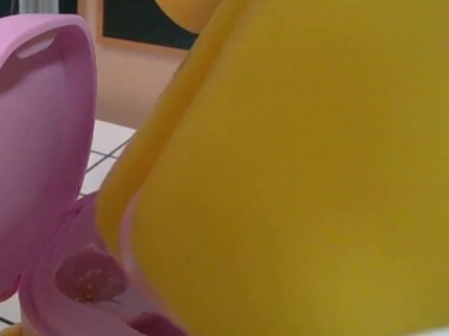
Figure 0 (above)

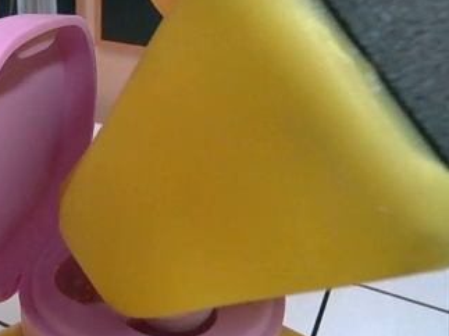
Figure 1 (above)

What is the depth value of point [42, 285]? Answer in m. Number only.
0.076
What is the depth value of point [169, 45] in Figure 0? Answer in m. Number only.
0.777
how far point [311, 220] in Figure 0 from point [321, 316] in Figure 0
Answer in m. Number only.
0.007
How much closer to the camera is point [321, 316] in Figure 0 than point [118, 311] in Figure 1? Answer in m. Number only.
0.026
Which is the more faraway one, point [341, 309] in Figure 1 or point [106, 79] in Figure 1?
point [106, 79] in Figure 1
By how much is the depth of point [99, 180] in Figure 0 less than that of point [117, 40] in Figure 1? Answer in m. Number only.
0.168
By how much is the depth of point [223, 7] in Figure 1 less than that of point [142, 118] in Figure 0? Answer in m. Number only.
0.789
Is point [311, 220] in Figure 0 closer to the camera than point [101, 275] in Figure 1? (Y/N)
Y
